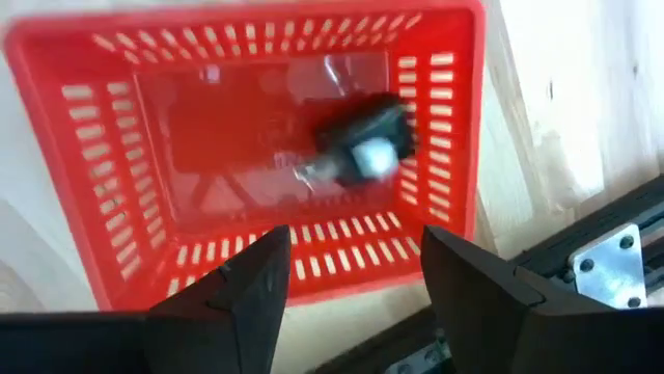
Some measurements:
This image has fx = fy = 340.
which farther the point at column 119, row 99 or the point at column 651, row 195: point at column 651, row 195
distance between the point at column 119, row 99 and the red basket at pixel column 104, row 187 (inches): 2.0
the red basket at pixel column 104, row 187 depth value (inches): 5.8
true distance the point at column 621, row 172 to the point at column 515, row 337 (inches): 12.2
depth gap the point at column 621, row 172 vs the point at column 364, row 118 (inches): 3.8
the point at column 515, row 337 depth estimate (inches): 2.5
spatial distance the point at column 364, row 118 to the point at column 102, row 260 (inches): 5.6
